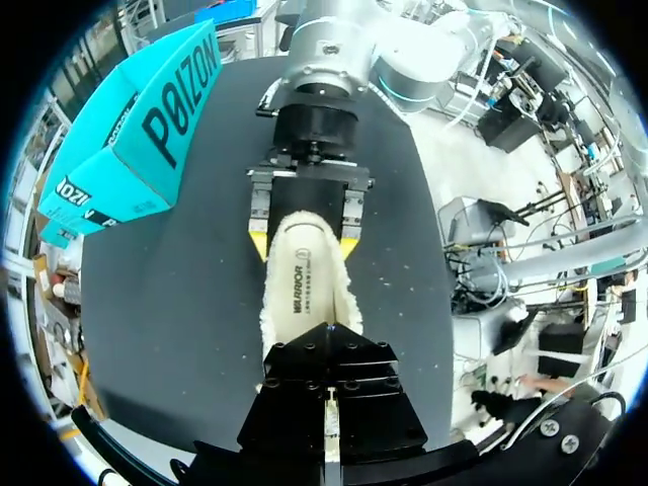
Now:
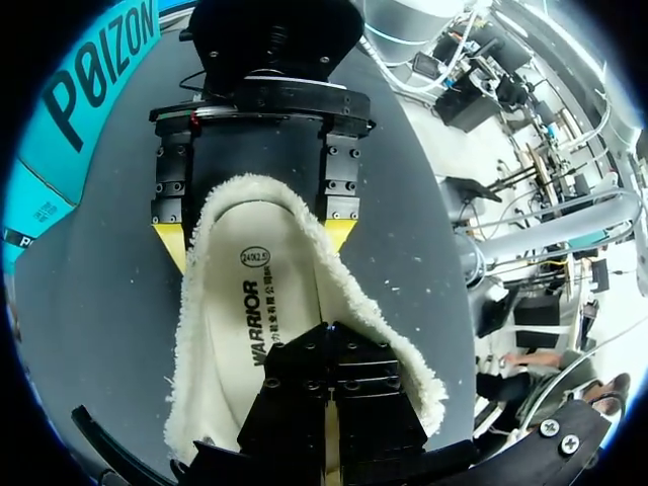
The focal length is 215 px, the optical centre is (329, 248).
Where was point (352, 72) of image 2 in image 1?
[381, 119]
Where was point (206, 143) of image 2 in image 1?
[275, 182]
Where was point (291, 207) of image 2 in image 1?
[323, 229]
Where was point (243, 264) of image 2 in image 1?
[296, 257]
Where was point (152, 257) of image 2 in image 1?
[241, 247]
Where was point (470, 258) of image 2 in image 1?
[493, 278]
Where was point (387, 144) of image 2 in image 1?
[396, 185]
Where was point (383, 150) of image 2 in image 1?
[392, 190]
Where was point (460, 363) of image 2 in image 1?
[436, 351]
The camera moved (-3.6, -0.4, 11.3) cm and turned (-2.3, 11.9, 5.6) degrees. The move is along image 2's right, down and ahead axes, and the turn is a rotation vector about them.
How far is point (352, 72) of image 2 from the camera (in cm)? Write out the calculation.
Same point in image 1: (381, 119)
Lens distortion: too large to triangulate
Depth ≈ 23.3 cm
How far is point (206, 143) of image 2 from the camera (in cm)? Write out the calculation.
Same point in image 1: (275, 182)
Lens distortion: too large to triangulate
Depth ≈ 14.3 cm
